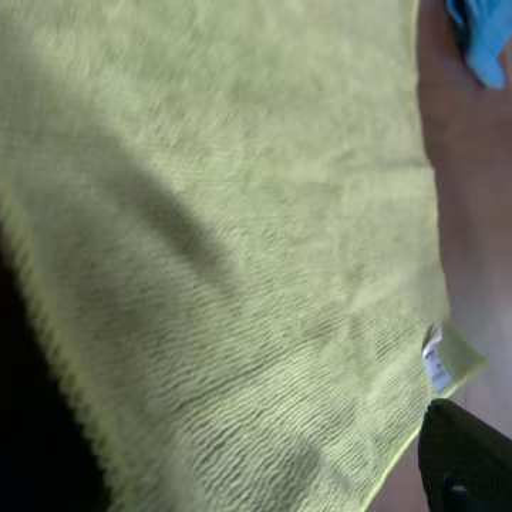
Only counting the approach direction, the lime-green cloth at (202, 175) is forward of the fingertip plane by 62 millimetres.
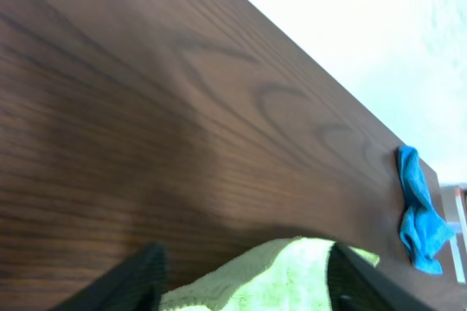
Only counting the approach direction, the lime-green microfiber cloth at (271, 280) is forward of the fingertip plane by 83 millimetres.
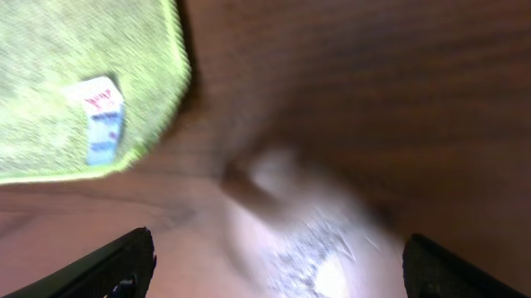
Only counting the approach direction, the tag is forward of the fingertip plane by 53 millimetres.
